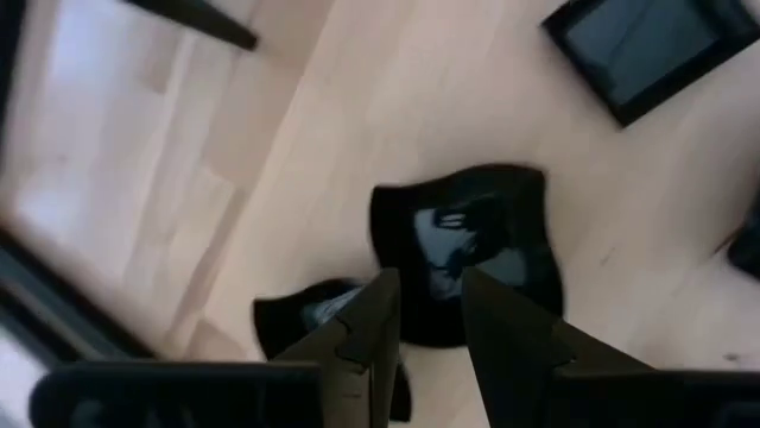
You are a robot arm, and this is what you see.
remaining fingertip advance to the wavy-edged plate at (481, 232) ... 8.3 cm
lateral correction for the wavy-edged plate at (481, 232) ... right: 3.9 cm
